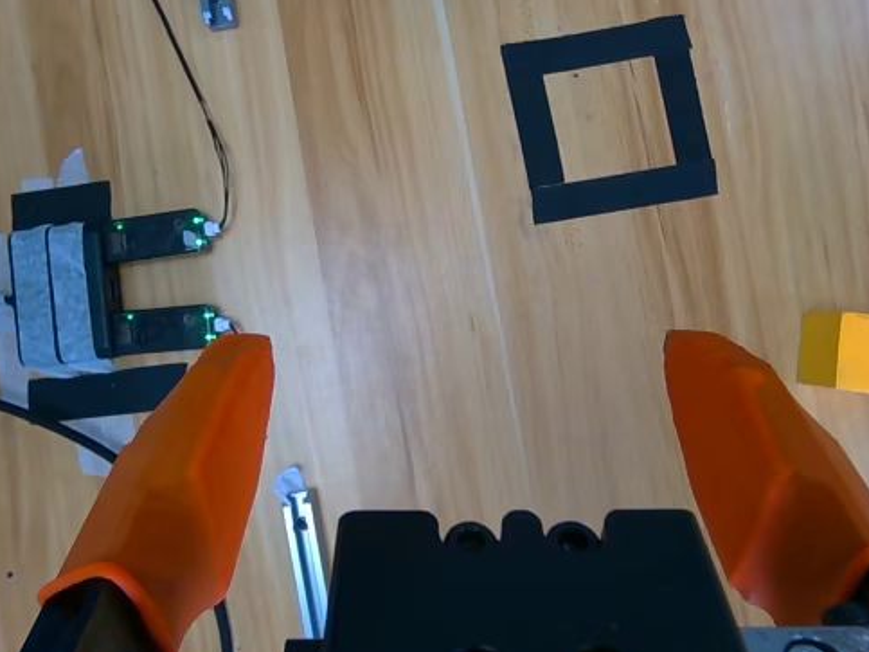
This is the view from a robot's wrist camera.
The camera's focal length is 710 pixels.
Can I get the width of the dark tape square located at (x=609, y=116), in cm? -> 10.0 cm, roughly.
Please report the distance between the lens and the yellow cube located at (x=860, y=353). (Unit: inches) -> 13.4 in or so.
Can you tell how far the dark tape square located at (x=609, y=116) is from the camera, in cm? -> The dark tape square located at (x=609, y=116) sits about 38.7 cm away.
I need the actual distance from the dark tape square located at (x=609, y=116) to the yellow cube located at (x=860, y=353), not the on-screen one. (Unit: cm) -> 17.6 cm
